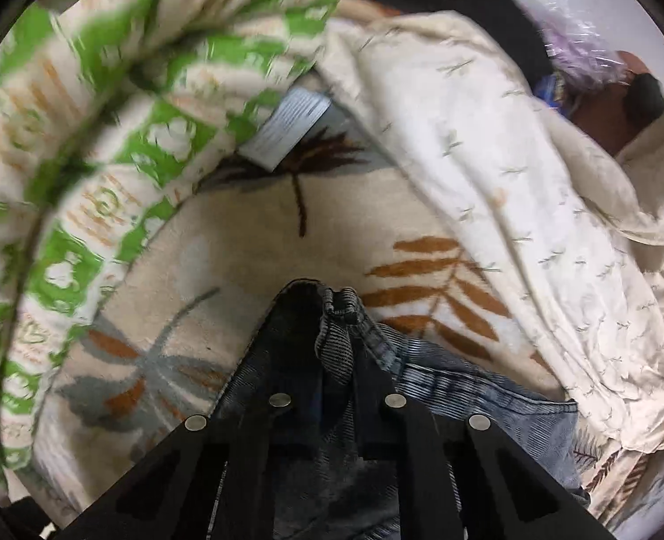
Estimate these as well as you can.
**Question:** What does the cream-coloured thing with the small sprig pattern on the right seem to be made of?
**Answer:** It seems to be made of a soft, thin woven cloth.

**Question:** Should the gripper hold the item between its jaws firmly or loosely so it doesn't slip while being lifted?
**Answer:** Firmly

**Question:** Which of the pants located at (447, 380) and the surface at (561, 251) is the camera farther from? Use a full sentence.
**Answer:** Of the two, the pants located at (447, 380) and the surface at (561, 251), the farther is the surface at (561, 251).

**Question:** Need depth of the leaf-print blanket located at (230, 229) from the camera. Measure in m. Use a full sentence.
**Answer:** Relative to the camera, the leaf-print blanket located at (230, 229) sits at a depth of 0.160 m.

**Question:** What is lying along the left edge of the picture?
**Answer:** Green and white patterned fabric

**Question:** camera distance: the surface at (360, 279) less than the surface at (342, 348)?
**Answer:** No

